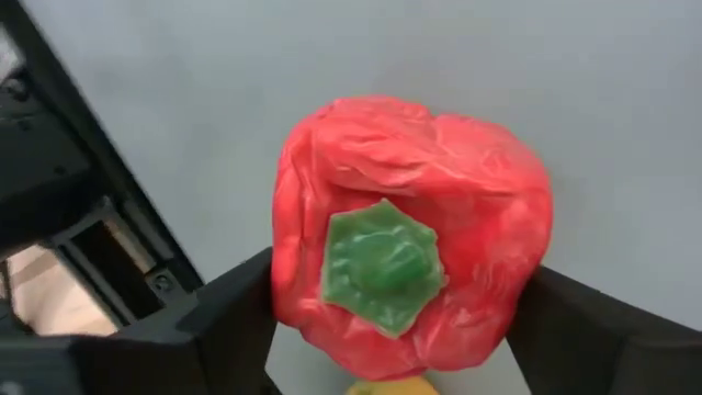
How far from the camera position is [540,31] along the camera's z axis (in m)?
0.115

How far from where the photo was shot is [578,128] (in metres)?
0.124

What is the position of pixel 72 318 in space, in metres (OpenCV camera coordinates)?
(-0.183, 0.077, 0.229)

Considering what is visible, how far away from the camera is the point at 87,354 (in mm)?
37

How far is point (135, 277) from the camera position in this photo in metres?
0.191

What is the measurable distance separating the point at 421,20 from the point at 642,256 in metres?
0.124

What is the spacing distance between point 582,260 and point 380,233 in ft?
0.360

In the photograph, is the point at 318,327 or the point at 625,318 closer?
the point at 625,318

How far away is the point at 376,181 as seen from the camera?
0.254 ft

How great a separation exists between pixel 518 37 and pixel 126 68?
0.152 metres

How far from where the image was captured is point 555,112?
0.123 metres

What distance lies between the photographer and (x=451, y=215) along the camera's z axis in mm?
78

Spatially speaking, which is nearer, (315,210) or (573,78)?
(315,210)

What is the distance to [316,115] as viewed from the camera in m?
0.087

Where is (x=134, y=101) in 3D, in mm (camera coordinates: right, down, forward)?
(-94, -43, 151)

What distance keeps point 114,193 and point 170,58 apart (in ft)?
0.224

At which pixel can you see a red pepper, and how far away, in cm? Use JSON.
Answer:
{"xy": [411, 237], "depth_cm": 7.8}

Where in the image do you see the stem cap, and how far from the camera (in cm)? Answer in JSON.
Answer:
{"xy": [384, 263], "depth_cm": 7.8}

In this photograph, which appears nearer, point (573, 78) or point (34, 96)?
point (573, 78)
